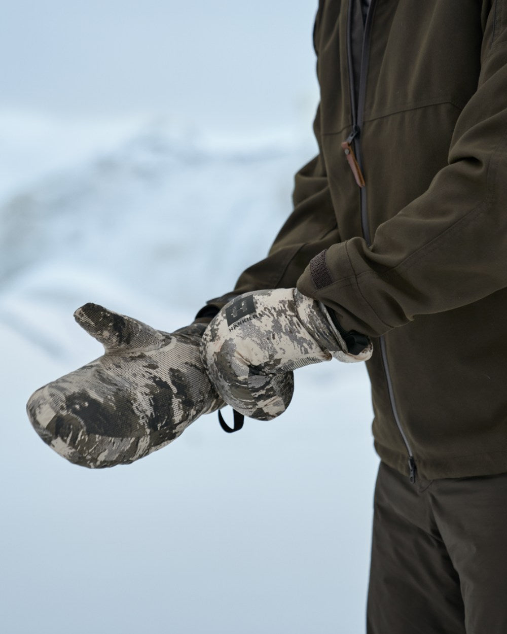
More than 58 centimeters between the camera and the jacket cuff at x=341, y=291? (yes/no)
yes
How far away from the viewer does the camouflage mitten at x=123, y=393 sit? I need it in centimeters.
about 112.4 centimeters
Can you tell how far the zipper pull at x=352, y=156 is from the camera? I need it in centimeters.
about 128.8 centimeters
What's the z-distance of the mitten thumb at x=116, y=329 from the camera? I need it in centimeters.
about 114.9 centimeters
Which one's nearer, pixel x=405, y=462 or pixel x=311, y=288?
pixel x=311, y=288
If I'm looking through this camera, how far away is pixel x=506, y=450? I need it in centimeters.
about 118.5 centimeters
How far apart, point to point, are the camouflage mitten at x=123, y=393 and the jacket cuff at x=341, y=291? I need it in centimeters.
about 25.1 centimeters
Camera-to-pixel x=467, y=399 range? I need it in centimeters.
about 120.9 centimeters
